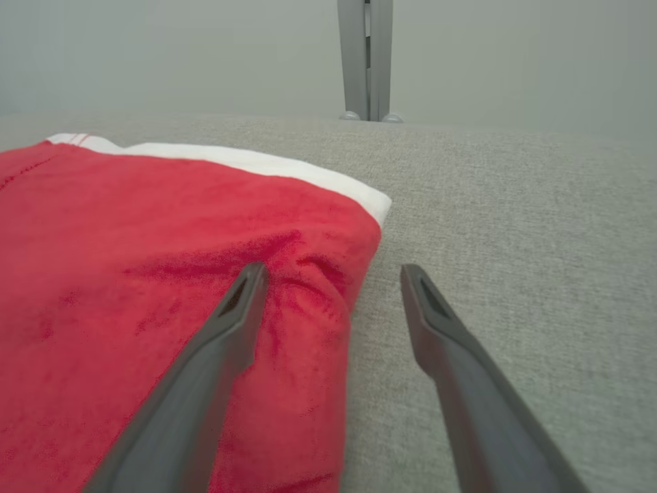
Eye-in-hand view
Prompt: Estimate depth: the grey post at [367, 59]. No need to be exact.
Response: I'd say 20 in.

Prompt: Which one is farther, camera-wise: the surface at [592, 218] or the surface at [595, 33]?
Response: The surface at [595, 33] is further.

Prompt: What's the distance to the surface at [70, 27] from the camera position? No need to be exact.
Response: It's about 24 in away.

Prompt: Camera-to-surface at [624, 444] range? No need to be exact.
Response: About 4 in.

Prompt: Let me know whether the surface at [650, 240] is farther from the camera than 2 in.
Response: Yes

